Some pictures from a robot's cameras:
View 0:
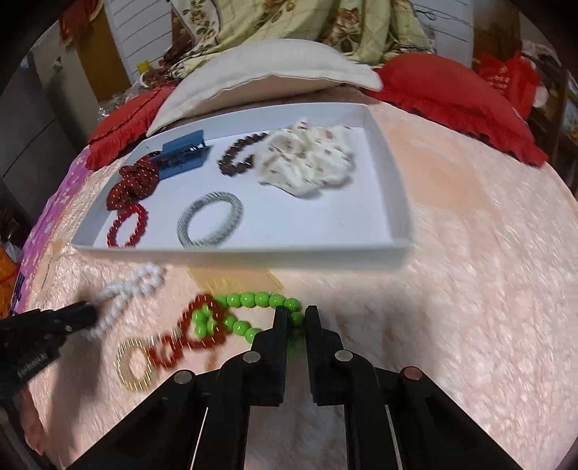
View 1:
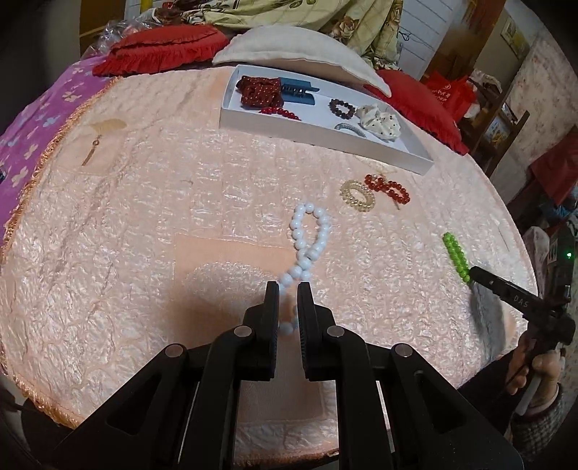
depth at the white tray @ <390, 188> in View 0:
6 in
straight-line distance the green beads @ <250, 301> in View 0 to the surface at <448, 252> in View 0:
6 in
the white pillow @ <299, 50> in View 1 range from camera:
14 in
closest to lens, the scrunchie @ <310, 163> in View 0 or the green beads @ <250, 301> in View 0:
the green beads
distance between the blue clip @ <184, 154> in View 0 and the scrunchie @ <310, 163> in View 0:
6 in
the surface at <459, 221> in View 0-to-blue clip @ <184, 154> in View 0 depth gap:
3 in
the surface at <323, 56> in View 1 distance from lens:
15 in
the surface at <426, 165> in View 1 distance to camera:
12 in
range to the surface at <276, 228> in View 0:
6 in
